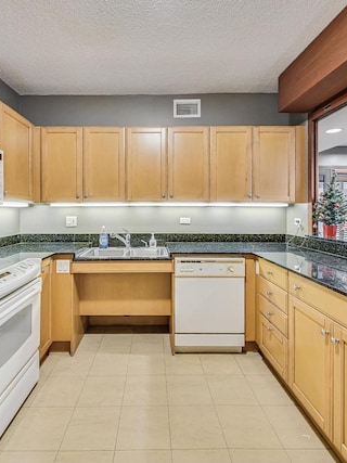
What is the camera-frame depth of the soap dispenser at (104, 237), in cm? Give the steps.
Opposite edges: (103, 225), (103, 249)
Real span across the line of sight ~ 24.7 cm
Span in the image = 249 - 225 = 24 px
Focal length ~ 330 px
Distance from the camera = focal length * real span / span in the image = 330 * 24.7 / 24 = 339.6 cm
